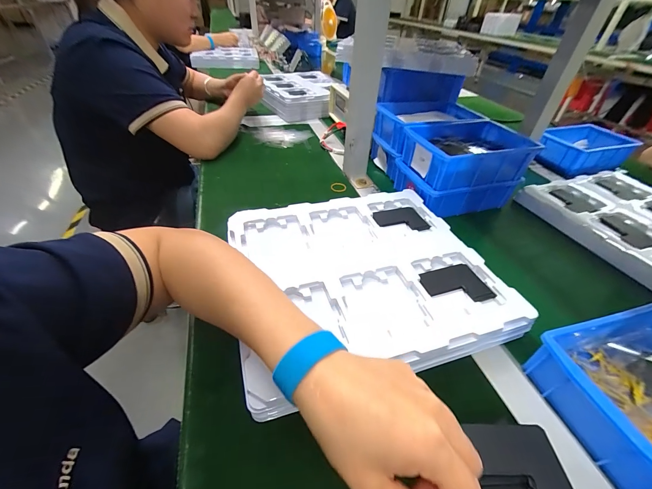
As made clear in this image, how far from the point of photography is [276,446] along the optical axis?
0.245 meters

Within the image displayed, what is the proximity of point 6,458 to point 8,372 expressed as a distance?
0.046 metres

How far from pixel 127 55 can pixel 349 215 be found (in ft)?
1.784

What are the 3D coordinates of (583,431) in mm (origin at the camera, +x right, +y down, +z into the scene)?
(235, 172, 257)

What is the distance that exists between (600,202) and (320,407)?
0.675 m

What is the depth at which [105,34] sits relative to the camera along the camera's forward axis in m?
0.558

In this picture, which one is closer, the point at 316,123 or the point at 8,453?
the point at 8,453

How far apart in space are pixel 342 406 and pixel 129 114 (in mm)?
683

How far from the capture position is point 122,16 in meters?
0.601

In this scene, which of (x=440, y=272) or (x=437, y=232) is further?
(x=437, y=232)

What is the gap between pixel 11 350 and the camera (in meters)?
0.171

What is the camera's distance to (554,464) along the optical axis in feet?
0.734

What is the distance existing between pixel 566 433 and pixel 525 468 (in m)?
0.083

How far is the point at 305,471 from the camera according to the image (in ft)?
0.756

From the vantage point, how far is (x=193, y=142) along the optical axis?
60.9cm

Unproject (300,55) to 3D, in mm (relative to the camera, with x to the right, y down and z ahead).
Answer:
(-119, -878, 1308)

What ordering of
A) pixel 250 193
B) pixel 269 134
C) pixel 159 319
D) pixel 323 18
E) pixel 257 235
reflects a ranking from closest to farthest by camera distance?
pixel 257 235 → pixel 250 193 → pixel 269 134 → pixel 159 319 → pixel 323 18

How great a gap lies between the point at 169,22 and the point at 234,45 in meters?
1.062

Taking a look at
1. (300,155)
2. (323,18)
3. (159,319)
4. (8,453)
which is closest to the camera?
(8,453)

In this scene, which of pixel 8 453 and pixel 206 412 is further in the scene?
pixel 206 412

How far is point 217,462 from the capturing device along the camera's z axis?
0.234m

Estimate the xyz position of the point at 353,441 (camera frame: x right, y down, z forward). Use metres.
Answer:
(0.016, 0.111, 0.158)

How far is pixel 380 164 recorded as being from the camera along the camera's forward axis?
0.653 metres
